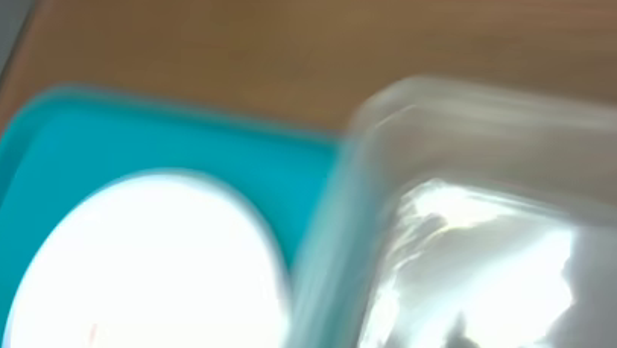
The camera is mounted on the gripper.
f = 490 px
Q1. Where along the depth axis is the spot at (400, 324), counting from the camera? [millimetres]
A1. about 268 millimetres

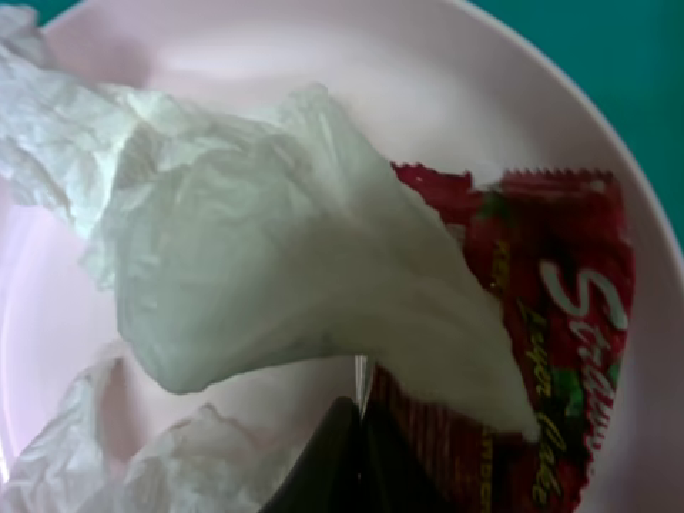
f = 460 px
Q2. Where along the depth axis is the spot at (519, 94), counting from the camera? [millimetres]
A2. about 86 millimetres

